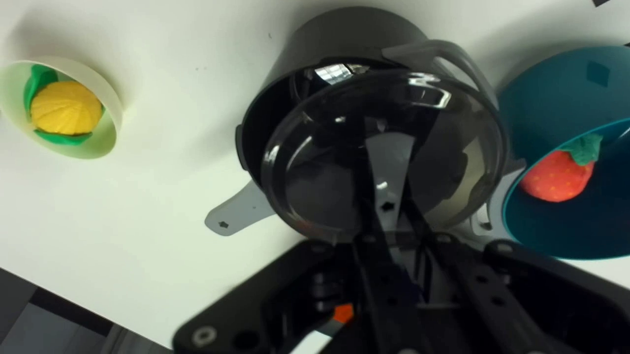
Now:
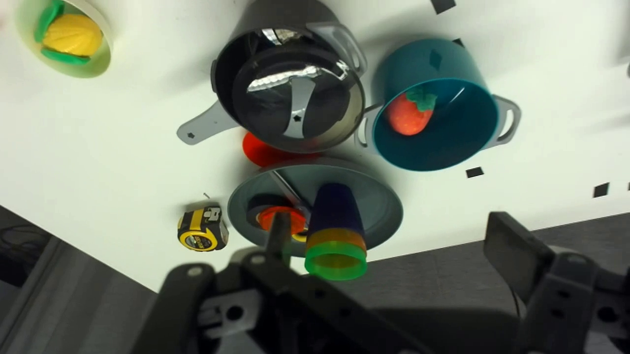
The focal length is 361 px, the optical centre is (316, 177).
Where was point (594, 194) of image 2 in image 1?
out of view
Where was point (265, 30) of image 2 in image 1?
[318, 70]
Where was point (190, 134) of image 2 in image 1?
[222, 223]
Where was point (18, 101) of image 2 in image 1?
[38, 187]
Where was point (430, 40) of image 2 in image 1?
[584, 49]
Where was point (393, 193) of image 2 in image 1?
hidden
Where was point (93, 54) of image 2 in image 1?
[94, 129]
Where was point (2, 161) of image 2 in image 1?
[37, 249]
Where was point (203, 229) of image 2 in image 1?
hidden
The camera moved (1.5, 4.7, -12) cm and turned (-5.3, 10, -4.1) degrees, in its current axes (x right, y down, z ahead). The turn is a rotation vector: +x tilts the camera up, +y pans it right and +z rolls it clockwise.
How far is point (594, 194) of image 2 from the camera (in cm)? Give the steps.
In image 1: out of view, so can't triangulate
Depth ≈ 52.5 cm
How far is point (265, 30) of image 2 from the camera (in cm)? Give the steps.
In image 1: (318, 70)
Lens distortion: small
Without the rotation = (318, 70) rotated by (5.3, -10, 4.1) degrees = (263, 29)
Parallax in x = 263 − 265 = -2 px, too small to triangulate
Depth ≈ 26.6 cm
